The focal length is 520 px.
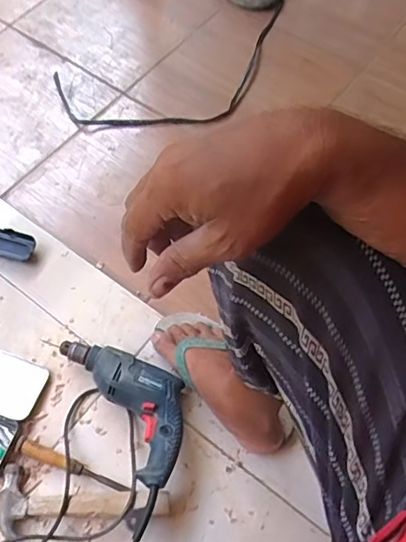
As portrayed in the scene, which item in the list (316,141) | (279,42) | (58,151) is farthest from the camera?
(279,42)

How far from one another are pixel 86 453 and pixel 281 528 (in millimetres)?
312

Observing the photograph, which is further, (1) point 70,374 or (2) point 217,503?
(1) point 70,374

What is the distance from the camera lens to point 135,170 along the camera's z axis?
3.701ft

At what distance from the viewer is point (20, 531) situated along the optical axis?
70.0cm

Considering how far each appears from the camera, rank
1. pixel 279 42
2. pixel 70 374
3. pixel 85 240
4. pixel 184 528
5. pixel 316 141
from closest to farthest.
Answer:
pixel 316 141 → pixel 184 528 → pixel 70 374 → pixel 85 240 → pixel 279 42

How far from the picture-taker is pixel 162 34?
1369 mm

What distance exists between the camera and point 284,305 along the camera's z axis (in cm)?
40.0

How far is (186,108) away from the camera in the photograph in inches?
47.12

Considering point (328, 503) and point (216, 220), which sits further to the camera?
point (328, 503)

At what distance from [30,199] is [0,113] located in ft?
0.907

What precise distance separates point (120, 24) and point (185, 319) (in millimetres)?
920

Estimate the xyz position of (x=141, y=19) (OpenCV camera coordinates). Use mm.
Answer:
(-165, -659, 1412)

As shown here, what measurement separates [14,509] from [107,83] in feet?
3.190

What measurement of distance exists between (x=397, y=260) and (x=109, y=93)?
1037 mm

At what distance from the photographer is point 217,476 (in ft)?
2.527

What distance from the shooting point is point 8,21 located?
1.400 meters

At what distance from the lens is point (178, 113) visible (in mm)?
1199

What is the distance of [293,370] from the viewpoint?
0.427 m

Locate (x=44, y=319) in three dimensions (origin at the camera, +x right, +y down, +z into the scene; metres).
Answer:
(-0.279, 0.085, 0.885)

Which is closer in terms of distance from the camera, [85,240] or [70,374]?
[70,374]

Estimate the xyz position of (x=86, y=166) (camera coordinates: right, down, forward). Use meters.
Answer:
(-0.257, -0.227, 1.133)

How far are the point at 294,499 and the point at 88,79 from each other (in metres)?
1.037
